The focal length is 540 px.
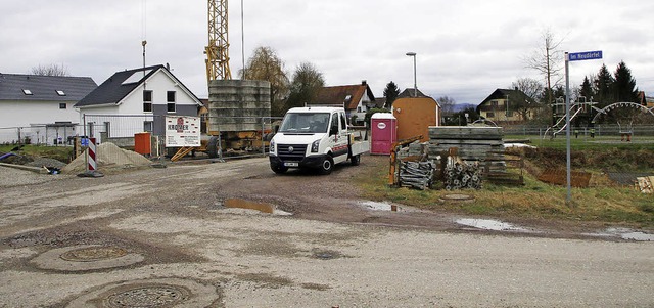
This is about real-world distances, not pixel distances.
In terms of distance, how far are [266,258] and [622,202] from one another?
9.15 meters

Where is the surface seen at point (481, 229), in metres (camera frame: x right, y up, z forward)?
(2.70, -1.32, 9.48)

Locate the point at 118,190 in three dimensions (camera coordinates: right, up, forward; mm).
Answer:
(-5539, -975, 14406)

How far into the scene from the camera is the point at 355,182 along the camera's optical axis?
15922 millimetres

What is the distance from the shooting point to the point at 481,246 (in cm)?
811

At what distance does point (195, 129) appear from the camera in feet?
77.4

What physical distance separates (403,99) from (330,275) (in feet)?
67.4

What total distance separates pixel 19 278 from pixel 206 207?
5.54 m

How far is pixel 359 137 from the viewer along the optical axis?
71.5ft

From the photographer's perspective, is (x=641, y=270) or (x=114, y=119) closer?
(x=641, y=270)

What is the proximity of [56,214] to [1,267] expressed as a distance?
4.22m

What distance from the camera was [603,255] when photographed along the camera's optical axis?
295 inches

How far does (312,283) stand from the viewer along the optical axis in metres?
6.15

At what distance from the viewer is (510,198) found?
40.4 ft

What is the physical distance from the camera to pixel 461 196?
1256 cm

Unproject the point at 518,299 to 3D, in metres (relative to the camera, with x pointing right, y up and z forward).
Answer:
(1.97, -1.49, 5.58)

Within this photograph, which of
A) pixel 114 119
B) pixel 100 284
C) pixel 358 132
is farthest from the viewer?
pixel 114 119

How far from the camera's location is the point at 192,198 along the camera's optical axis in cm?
1315

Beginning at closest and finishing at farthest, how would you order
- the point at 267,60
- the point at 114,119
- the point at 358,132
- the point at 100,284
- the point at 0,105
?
the point at 100,284
the point at 358,132
the point at 114,119
the point at 0,105
the point at 267,60

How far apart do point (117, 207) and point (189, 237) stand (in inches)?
152

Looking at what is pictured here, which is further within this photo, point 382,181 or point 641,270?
point 382,181

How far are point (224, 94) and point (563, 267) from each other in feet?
74.3
